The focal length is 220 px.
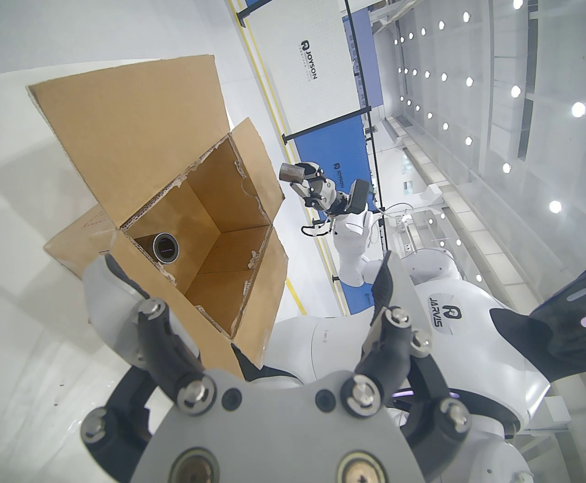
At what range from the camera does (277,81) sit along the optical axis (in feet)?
8.335

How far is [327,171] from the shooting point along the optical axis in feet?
9.958

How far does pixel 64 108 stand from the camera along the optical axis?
0.143 meters

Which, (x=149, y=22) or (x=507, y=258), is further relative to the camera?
(x=507, y=258)

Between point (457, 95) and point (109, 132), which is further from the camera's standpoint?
point (457, 95)

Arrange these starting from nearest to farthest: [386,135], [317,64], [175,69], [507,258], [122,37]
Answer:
[175,69]
[122,37]
[317,64]
[507,258]
[386,135]

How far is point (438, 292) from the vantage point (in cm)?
46.0

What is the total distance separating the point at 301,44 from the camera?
2.245m

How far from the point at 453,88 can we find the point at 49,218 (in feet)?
23.640

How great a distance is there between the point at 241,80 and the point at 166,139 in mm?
2505

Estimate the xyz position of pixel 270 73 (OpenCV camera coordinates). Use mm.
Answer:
(-116, -2022, 2510)

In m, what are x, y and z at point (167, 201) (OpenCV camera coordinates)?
(-0.230, -0.090, 0.442)

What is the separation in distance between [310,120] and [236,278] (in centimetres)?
285.1

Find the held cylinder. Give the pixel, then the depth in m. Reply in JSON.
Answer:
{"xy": [292, 171], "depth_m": 0.465}

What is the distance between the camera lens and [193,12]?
5.143 feet

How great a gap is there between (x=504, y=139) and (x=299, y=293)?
5094mm

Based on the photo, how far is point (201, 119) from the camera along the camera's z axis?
31.4cm

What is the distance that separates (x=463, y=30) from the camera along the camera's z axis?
3.876m
